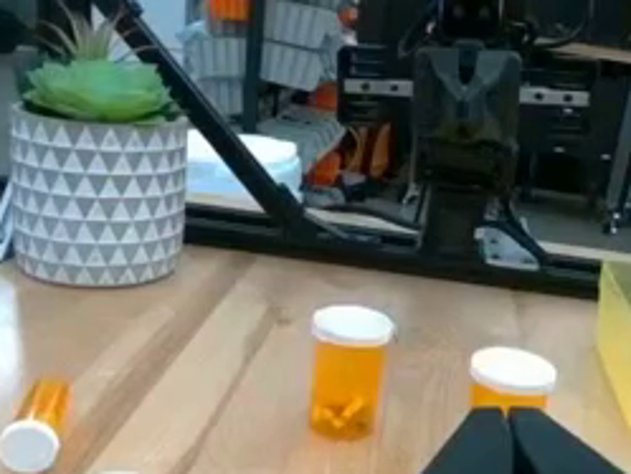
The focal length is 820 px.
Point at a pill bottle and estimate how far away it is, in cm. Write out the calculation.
Position in the image: (353, 330)
Opposite edges: (350, 437), (354, 308)
Apparent size = √((354 - 350)² + (437 - 308)²) = 129 px
Actual size ≈ 7.3 cm
Depth = focal length · actual size / apparent size = 820 · 7.3 / 129 = 46.4 cm
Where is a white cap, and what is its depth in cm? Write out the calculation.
Position in the image: (510, 371)
Opposite edges: (470, 371), (556, 371)
Apparent size = 556 - 470 = 86 px
Actual size ≈ 4.6 cm
Depth = focal length · actual size / apparent size = 820 · 4.6 / 86 = 43.9 cm
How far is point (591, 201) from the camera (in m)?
4.687
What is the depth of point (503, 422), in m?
0.101
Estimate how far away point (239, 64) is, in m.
2.675
